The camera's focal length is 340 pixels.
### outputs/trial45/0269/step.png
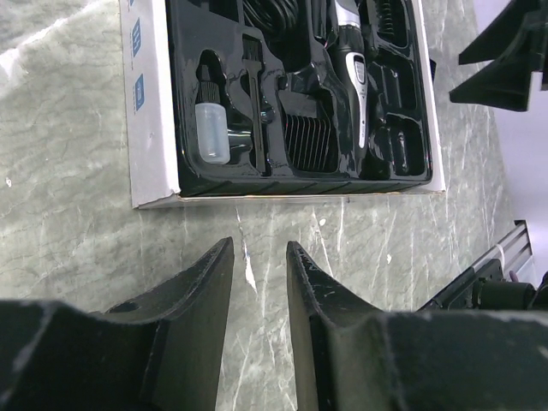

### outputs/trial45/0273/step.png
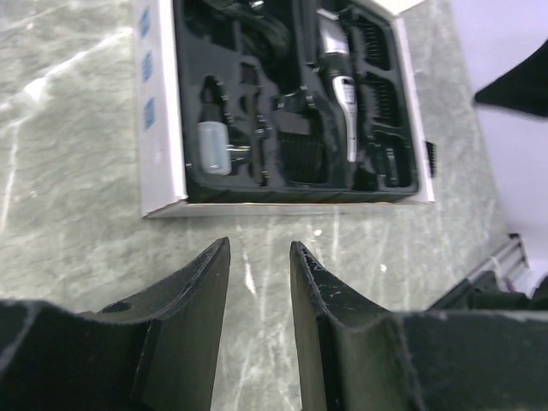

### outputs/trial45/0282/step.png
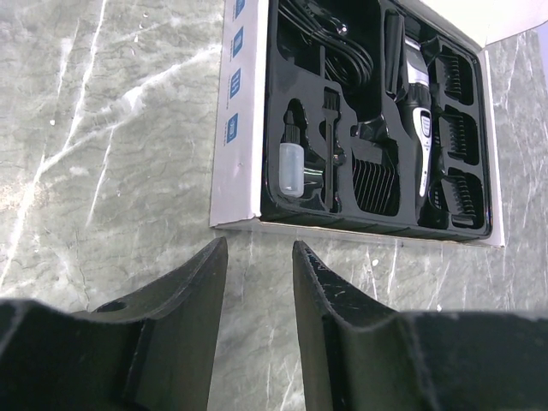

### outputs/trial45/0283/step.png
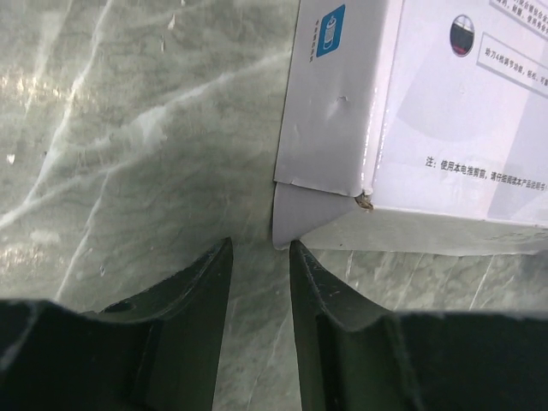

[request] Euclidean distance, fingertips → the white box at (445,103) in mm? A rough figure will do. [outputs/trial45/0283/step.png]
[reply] 93
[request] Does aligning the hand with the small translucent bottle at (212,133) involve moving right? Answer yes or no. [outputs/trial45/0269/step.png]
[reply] No
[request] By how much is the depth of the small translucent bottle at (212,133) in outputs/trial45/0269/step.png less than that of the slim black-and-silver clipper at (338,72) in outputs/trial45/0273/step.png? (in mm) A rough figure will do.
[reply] 118
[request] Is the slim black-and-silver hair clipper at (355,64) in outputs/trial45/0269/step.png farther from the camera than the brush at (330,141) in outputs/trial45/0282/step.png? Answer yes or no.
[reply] Yes
